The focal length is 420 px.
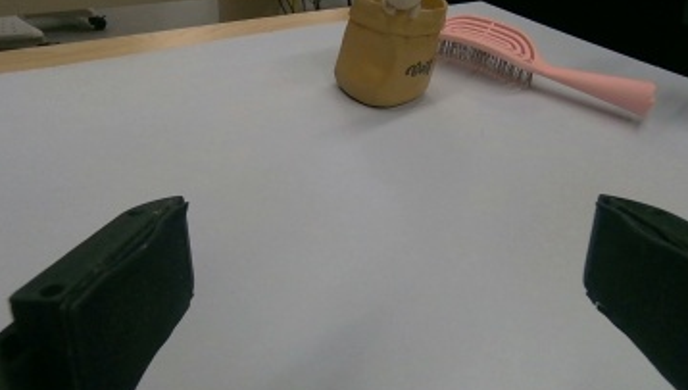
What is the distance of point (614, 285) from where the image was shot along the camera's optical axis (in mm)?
83

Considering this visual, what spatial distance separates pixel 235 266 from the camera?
0.653ft

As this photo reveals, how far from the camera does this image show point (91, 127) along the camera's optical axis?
0.883 feet

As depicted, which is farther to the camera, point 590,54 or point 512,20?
point 512,20

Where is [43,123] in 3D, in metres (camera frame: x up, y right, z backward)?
(0.046, -0.194, -0.266)

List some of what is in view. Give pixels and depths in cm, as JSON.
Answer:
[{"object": "pink hairbrush", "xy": [539, 62], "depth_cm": 40.2}, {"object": "small tan pouch", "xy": [389, 47], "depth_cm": 30.6}]

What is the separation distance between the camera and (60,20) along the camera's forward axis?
1.763 meters

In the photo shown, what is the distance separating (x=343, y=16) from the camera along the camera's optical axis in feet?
1.874

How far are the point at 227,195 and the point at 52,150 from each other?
0.111m

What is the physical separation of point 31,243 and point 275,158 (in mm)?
135

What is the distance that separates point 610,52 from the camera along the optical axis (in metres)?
0.538

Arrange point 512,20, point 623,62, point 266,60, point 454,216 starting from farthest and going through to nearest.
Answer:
1. point 512,20
2. point 623,62
3. point 266,60
4. point 454,216

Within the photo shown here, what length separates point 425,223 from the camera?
0.239 metres

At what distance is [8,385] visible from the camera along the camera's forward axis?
0.050m

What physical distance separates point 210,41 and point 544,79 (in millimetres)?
345

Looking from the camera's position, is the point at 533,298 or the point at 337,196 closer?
the point at 533,298

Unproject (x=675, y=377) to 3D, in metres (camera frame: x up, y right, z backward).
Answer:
(-0.031, 0.057, -0.072)

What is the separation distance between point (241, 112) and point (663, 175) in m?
0.323
